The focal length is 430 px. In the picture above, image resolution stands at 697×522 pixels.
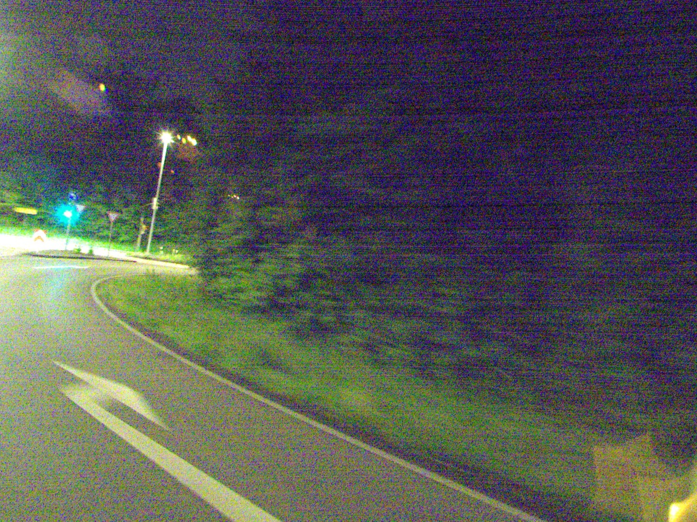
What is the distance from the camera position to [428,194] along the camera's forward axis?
9531 mm

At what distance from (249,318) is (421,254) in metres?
5.57

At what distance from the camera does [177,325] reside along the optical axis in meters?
8.21

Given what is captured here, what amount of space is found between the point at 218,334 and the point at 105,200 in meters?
50.5

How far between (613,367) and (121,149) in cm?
5888

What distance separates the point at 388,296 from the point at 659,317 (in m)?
4.51

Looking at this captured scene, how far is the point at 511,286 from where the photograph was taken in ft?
24.0

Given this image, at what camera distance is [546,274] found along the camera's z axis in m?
8.95

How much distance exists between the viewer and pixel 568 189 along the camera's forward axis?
24.4 ft

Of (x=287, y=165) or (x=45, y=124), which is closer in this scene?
(x=287, y=165)

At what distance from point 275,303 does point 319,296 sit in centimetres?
178

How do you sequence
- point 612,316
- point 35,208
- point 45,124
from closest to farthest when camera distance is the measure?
point 612,316
point 35,208
point 45,124

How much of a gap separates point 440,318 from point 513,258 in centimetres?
278

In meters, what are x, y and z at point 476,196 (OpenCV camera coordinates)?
(2.90, -1.40, 9.77)

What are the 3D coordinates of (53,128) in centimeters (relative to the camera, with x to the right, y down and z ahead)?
(-4379, -1893, 6408)

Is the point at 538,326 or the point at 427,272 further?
the point at 427,272

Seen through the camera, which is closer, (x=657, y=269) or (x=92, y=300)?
(x=657, y=269)

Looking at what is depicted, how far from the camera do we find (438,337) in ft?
23.3

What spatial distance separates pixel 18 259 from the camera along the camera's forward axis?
65.9ft

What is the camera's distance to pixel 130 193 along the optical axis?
51.7 meters

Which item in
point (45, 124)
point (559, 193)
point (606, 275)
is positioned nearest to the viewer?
point (606, 275)

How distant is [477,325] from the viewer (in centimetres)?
772

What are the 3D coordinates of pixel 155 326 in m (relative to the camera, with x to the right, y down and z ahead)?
(-3.92, 1.27, 8.67)
